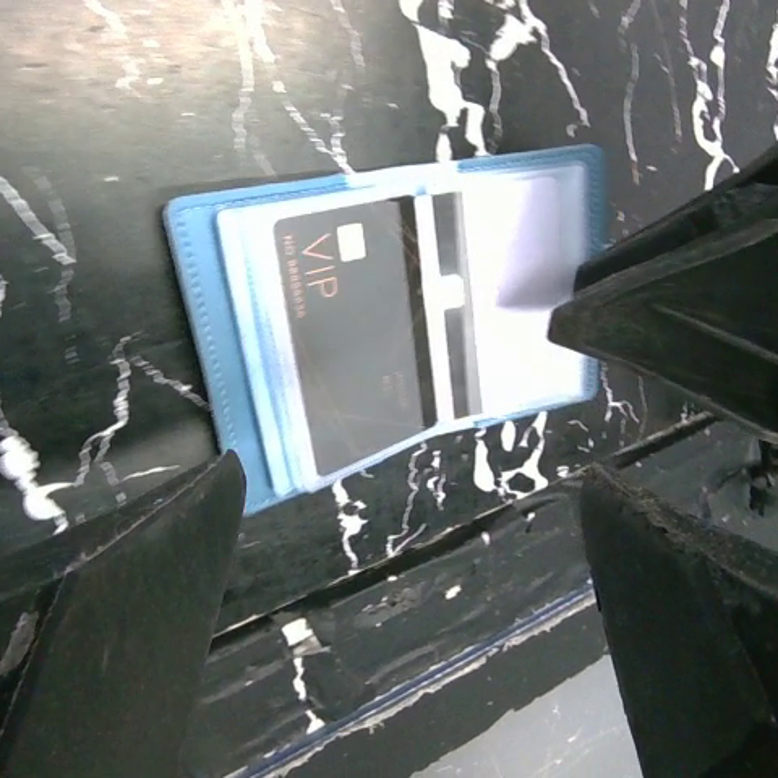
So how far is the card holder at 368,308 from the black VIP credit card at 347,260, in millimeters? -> The vector from the card holder at 368,308 to the black VIP credit card at 347,260 has a length of 18 millimeters.
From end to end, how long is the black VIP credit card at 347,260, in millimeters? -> Judging from the image, the black VIP credit card at 347,260 is about 84 millimeters long.
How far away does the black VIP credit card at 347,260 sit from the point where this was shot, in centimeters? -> Along the camera's viewing axis, the black VIP credit card at 347,260 is 20.7 centimeters out.
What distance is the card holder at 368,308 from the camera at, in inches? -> The card holder at 368,308 appears at a camera distance of 8.4 inches.
